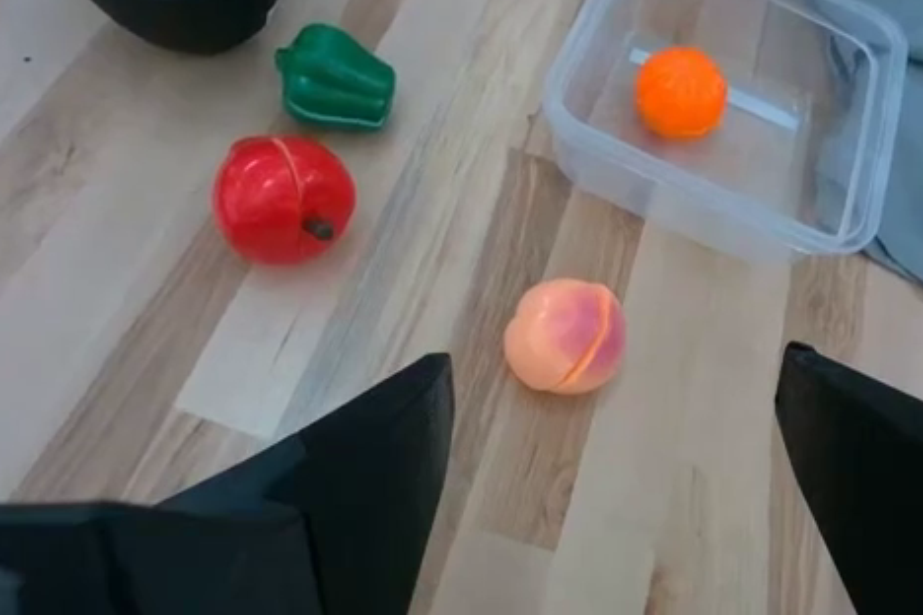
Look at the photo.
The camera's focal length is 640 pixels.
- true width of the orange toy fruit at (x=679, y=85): 0.05m.
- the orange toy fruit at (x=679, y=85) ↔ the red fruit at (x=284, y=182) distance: 0.21m.
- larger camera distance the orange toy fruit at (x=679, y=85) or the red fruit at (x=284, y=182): The orange toy fruit.
